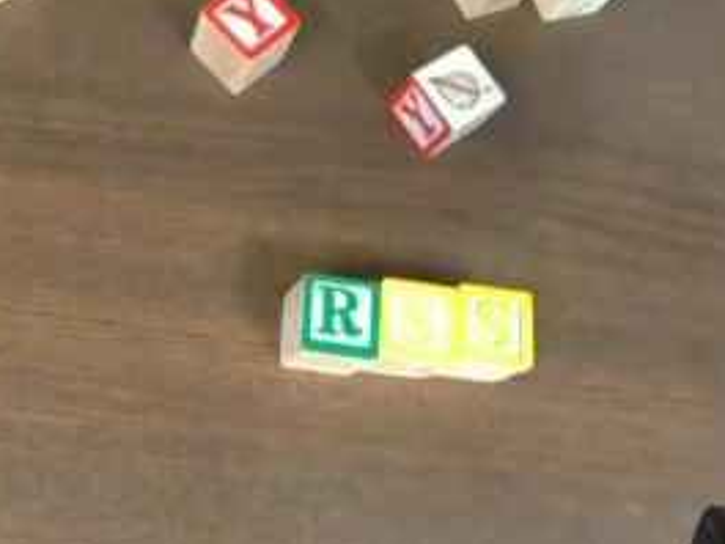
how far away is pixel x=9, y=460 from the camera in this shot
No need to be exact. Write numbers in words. three hundred ten millimetres
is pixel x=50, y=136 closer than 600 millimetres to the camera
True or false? true
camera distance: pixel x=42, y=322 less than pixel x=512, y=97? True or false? true
